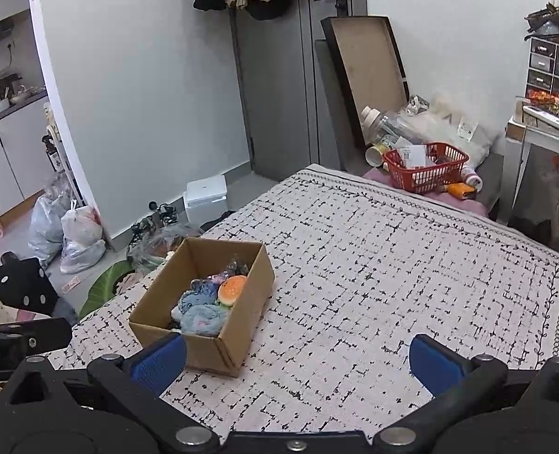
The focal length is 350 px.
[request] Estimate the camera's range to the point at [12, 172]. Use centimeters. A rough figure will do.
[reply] The depth is 196 cm.
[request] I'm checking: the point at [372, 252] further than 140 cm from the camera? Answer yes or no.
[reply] No
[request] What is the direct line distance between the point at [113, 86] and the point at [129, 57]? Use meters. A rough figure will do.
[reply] Straight line: 0.14 m.
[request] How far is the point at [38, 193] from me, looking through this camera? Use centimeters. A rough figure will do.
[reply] Maybe 216 cm.
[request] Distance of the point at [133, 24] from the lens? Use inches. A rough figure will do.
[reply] It's roughly 48 in from the lens.
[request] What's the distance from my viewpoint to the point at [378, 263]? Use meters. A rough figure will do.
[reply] 0.62 m.
